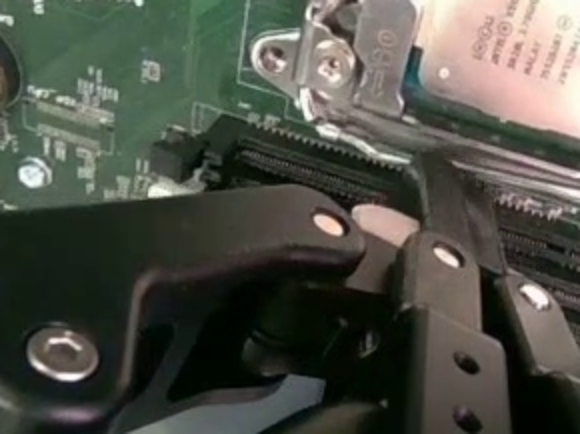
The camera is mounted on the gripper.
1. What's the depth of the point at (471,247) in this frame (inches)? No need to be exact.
5in
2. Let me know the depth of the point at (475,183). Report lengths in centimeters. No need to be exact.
15cm
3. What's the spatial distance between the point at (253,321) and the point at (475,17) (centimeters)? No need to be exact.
7cm
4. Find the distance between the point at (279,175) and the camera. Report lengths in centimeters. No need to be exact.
17cm
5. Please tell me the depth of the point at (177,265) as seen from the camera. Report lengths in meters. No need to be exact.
0.09m
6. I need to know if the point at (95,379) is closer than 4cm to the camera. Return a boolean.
False
